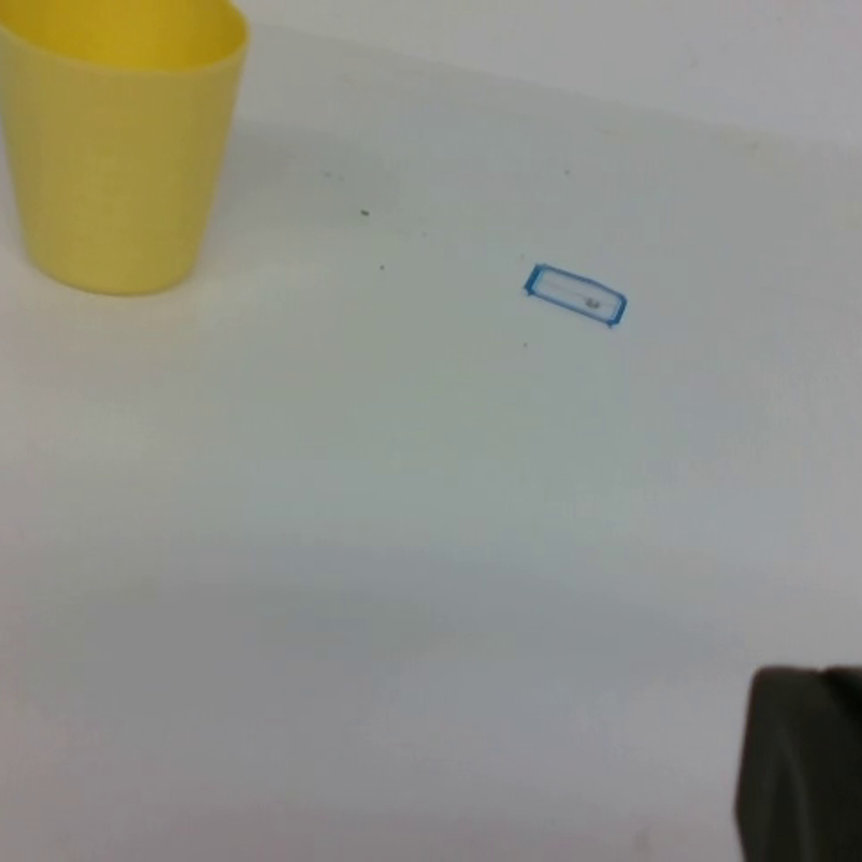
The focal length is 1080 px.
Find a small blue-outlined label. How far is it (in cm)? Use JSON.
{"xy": [554, 286], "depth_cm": 39.1}
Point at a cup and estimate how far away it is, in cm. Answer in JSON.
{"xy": [115, 88], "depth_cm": 28.4}
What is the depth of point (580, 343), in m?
0.370
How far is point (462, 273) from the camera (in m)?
0.384
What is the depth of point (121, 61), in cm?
35.1
